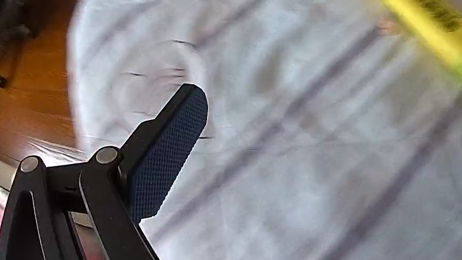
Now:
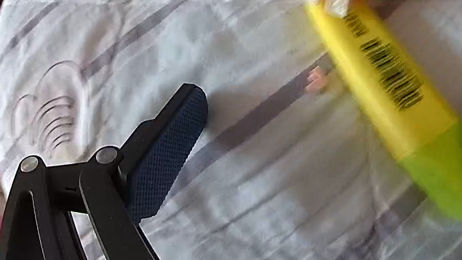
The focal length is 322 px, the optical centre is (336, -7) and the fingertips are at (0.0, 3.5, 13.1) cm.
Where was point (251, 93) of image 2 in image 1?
[343, 39]
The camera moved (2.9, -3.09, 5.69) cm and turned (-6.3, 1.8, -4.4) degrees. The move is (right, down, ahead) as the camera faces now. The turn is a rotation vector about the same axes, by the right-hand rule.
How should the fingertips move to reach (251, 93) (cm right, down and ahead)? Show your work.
Same point in image 1: (343, 39)
Lens distortion: small
With the camera's turn undone = (343, 39) rotated by (6.3, -1.8, 4.4) degrees = (331, 3)
Parallax in y = 3 - 93 = -90 px
Pixels from centre = 3 - (-7) = 10 px
Depth = (focal length * move down - pixels from centre * move ahead) / parallax = (322 * (-3.09) - 10 * 5.69) / (-90) = (-994.98 - 56.9) / (-90) = -1051.88 / (-90) = 11.7 cm
Right of the camera: about -3.3 cm
Down from the camera: about 3.8 cm
Offset = (right, down, depth) - fingertips = (-3.3, 3.8, 11.7) - (0.0, 3.5, 13.1) = (-3.3, 0.3, -1.4) cm
Would the fingertips close on that exact spot? maybe
